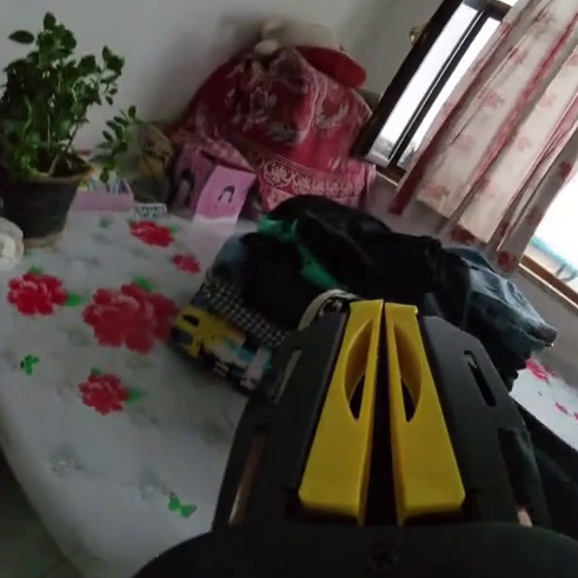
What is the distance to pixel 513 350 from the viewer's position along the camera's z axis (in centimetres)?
64.3

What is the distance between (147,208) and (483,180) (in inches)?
70.27

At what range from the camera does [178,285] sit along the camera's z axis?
36.14 inches

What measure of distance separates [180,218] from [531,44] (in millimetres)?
2155

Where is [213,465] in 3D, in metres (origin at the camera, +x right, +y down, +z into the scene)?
(-0.145, 0.296, 0.530)

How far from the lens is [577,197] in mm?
1701

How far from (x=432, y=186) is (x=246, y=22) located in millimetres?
1445

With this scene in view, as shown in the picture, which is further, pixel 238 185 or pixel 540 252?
pixel 540 252

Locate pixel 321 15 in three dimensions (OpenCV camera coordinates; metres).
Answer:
(0.067, -1.440, 1.427)

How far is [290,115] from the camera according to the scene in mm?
1291

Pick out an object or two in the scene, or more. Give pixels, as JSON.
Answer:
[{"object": "flowered bed cover", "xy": [73, 423]}, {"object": "potted plant", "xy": [44, 128]}]

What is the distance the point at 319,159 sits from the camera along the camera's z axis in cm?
150.0

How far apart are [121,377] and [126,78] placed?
3.835ft

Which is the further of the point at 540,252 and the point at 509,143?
the point at 540,252

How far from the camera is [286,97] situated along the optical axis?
127.1cm

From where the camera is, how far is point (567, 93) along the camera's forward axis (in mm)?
1248

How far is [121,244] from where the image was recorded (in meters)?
0.958

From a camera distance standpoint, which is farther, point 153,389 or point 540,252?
point 540,252
